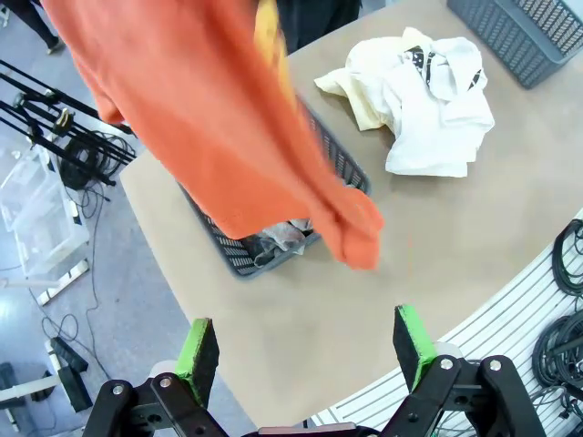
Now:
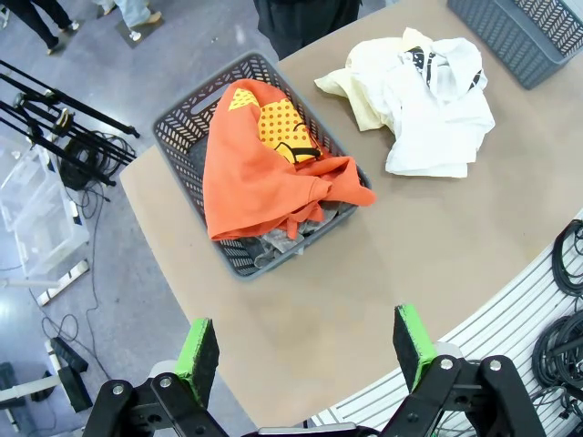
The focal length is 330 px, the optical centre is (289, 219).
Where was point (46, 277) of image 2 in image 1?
[46, 276]
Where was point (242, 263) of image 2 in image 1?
[242, 263]
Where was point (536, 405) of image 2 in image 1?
[535, 405]
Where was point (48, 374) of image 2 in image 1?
[48, 374]
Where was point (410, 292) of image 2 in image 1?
[409, 292]
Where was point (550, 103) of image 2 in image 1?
[550, 102]
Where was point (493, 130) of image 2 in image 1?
[493, 129]
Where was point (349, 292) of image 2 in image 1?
[348, 292]
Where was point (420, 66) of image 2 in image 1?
[420, 66]
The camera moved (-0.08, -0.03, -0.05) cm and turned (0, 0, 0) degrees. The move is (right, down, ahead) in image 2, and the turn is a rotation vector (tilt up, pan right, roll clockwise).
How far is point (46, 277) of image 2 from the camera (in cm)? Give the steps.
Same point in image 1: (46, 276)
Lens distortion: too large to triangulate
Depth: about 161.5 cm
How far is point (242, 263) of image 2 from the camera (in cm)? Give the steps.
Same point in image 1: (242, 263)
Lens distortion: small
With the camera's turn undone = (242, 263) rotated by (0, 0, 0) degrees = (242, 263)
Disparity in x = 242 - 242 = 0 px, too small to triangulate
Depth: about 48.8 cm
